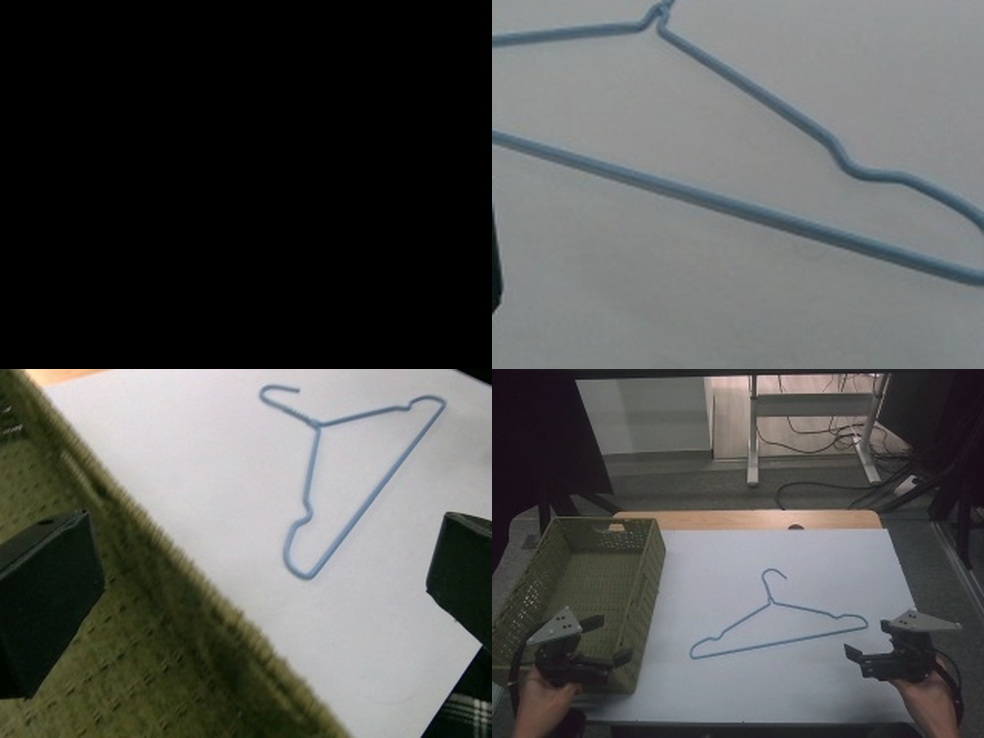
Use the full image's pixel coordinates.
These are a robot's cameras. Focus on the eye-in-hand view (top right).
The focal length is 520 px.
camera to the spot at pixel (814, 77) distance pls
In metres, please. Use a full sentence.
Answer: The distance between the lens and the spot at pixel (814, 77) is 0.276 metres.
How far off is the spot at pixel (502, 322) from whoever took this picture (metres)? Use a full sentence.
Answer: In camera coordinates, the spot at pixel (502, 322) has a depth of 0.208 metres.
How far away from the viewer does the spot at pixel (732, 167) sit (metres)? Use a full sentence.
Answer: From the lens, the spot at pixel (732, 167) is about 0.246 metres away.
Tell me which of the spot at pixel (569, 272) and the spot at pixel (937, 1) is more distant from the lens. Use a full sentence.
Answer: Out of the spot at pixel (569, 272) and the spot at pixel (937, 1), the one further from the camera is the spot at pixel (937, 1).
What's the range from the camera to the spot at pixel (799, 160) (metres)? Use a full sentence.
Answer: Relative to the camera, the spot at pixel (799, 160) sits at a depth of 0.247 metres.
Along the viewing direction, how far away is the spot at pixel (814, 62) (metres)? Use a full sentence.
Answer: From the look of it, the spot at pixel (814, 62) is 0.282 metres from the camera.
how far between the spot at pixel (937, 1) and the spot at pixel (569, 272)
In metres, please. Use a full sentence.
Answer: The segment joining the spot at pixel (937, 1) and the spot at pixel (569, 272) has a length of 0.252 metres.
